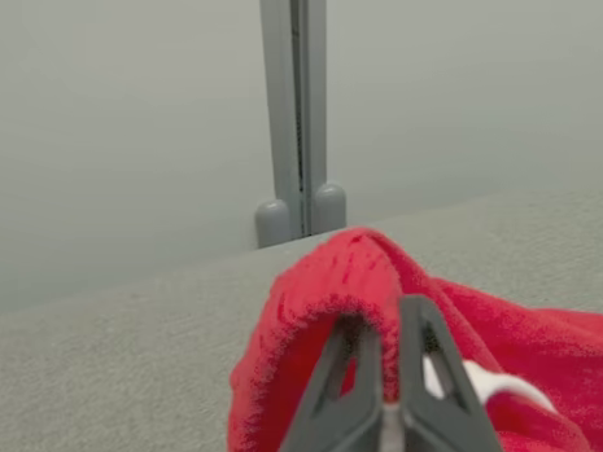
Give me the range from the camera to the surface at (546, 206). 0.470 m
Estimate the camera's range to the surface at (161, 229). 0.705 m
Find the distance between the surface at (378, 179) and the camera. 0.783 m
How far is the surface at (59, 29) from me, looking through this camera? 0.575 m
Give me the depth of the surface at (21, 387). 0.335 m
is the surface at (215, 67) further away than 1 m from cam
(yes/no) No
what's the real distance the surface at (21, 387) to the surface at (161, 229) 0.378 m
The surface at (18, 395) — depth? 0.330 m
